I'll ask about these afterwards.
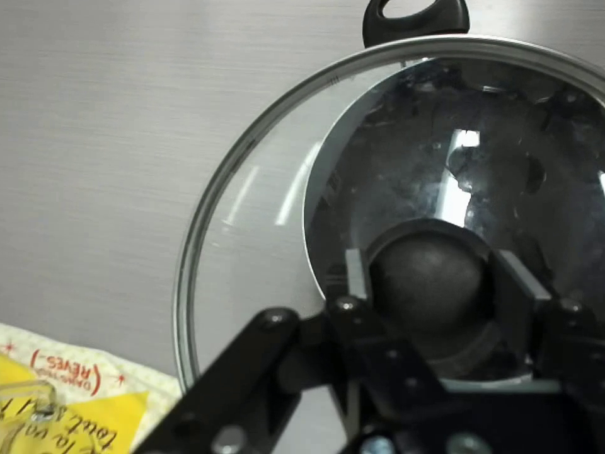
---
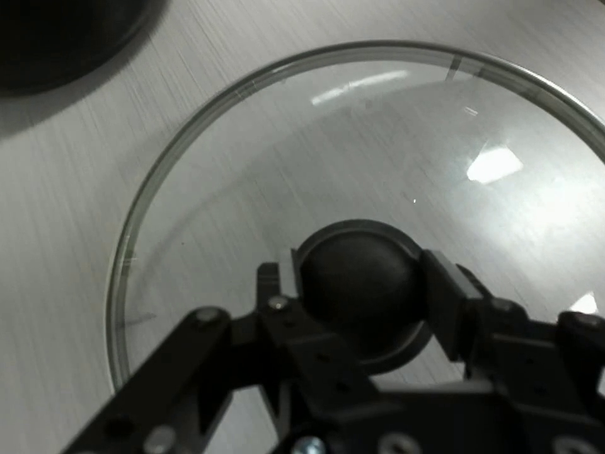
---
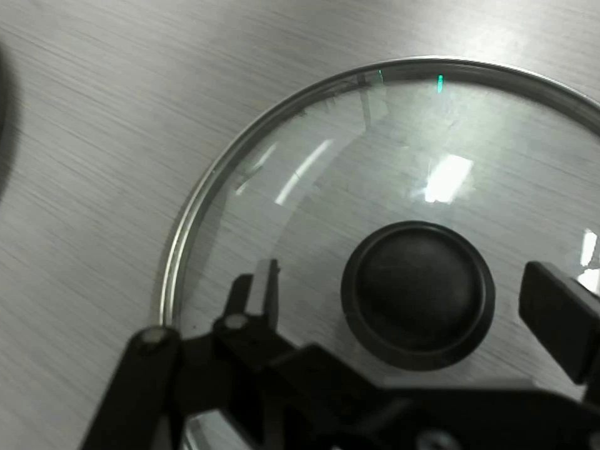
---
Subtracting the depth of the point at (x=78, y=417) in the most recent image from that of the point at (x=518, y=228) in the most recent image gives -33 millimetres.
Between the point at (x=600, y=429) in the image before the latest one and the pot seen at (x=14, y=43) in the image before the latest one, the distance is 361 millimetres.
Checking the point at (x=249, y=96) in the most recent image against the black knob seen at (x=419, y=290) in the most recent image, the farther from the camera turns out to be the point at (x=249, y=96) in the most recent image.
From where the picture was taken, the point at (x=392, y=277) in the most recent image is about 179 millimetres away.
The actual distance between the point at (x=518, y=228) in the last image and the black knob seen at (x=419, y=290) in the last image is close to 69 millimetres.
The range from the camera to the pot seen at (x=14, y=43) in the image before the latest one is 298 millimetres.
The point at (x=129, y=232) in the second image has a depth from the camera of 227 millimetres.
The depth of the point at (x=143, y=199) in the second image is 230 millimetres.
